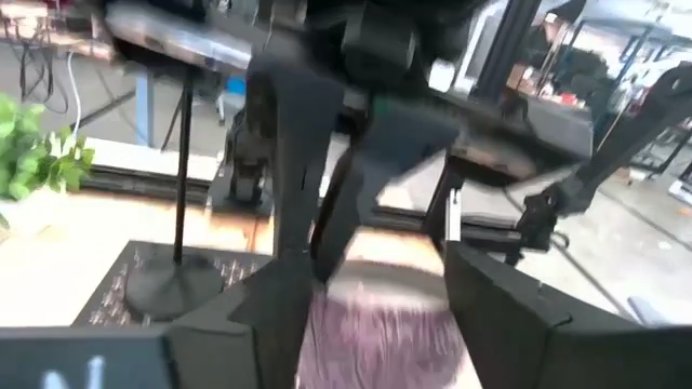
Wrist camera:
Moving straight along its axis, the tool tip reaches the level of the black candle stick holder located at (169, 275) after 12.9 centimetres.
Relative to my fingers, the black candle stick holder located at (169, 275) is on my left.
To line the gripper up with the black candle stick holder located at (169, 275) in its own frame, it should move 14.5 centimetres to the left and 8.8 centimetres down.
